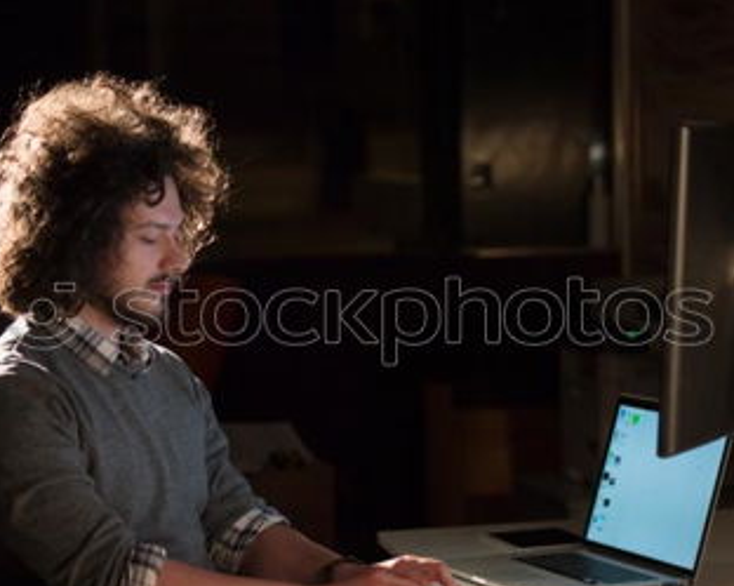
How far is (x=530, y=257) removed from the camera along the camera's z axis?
5734 mm

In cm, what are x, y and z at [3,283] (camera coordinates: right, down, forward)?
(-49, -1, 283)

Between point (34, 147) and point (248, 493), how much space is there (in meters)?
0.60

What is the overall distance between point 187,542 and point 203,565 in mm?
76

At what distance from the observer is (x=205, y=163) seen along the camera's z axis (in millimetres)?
2918

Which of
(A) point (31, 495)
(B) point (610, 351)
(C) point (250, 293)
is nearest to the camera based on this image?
(A) point (31, 495)

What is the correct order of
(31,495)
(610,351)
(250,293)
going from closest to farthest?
1. (31,495)
2. (610,351)
3. (250,293)

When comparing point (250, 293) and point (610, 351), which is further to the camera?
point (250, 293)

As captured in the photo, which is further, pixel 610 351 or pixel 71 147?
pixel 610 351

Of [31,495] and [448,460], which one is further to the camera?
[448,460]

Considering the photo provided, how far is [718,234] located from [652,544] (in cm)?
74

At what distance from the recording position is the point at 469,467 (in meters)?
5.69

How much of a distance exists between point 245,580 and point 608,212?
11.1 feet

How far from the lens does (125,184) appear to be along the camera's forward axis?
2774mm

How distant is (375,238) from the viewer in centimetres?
620

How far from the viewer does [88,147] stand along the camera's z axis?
2.79 meters

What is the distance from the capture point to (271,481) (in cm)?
429

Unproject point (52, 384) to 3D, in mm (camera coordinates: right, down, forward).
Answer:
(-402, 117, 2685)

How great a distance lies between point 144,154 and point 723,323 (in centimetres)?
85

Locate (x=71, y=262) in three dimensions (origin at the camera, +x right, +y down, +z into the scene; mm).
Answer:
(-389, -40, 2765)

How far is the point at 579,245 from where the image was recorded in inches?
233

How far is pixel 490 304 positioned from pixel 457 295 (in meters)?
0.10

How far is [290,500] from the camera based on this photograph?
4.29 metres
